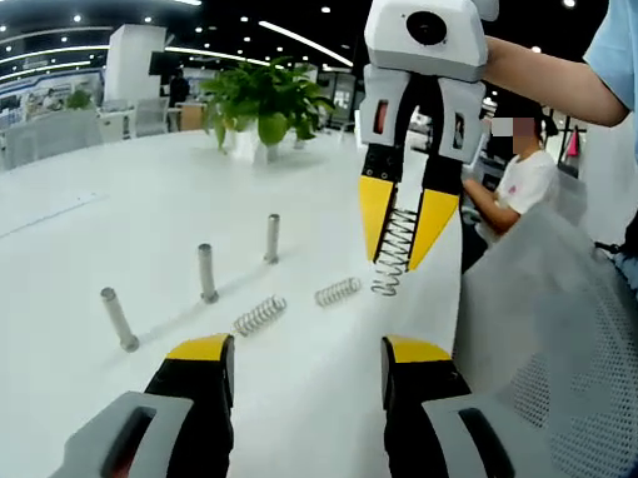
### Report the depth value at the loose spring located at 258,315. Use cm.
Roughly 22.6 cm.

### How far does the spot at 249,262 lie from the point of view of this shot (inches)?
Roughly 11.8 in.

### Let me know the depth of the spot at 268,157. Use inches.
Roughly 27.8 in.

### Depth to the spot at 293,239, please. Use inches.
Roughly 14.2 in.

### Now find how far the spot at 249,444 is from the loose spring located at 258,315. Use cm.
Roughly 11.9 cm.

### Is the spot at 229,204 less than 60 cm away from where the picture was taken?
Yes.

